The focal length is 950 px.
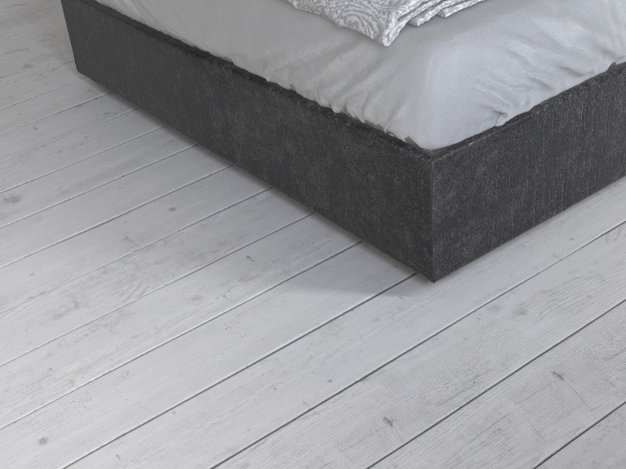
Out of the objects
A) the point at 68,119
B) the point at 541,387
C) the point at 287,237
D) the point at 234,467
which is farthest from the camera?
the point at 68,119

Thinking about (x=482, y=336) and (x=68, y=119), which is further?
(x=68, y=119)

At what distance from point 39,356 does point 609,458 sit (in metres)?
1.09

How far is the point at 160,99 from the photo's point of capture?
263cm

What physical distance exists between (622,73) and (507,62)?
0.38 m

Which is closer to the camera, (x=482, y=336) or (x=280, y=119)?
(x=482, y=336)

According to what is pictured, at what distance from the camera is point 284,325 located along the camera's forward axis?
1.93 meters

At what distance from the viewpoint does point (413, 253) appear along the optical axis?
6.43 ft

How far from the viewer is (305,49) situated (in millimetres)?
1961

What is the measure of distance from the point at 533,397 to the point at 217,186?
1.04 m

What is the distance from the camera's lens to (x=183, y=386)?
5.90 ft

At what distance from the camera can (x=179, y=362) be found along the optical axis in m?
1.86

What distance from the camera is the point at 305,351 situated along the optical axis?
1.86 m

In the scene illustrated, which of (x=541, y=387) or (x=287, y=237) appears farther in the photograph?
(x=287, y=237)

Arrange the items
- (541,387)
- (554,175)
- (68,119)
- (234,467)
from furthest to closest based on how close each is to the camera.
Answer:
(68,119)
(554,175)
(541,387)
(234,467)

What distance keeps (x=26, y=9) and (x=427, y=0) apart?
2.46 metres

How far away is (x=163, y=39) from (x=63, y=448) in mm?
1196

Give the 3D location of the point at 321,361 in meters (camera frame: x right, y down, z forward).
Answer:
(0.02, 0.24, 1.83)

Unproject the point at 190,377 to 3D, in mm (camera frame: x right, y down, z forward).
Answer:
(-235, 275, 1820)

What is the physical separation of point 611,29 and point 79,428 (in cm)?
131

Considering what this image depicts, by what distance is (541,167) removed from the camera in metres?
2.02

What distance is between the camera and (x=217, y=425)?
1706mm

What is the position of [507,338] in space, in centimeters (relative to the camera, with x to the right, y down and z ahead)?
(37, 20, 185)
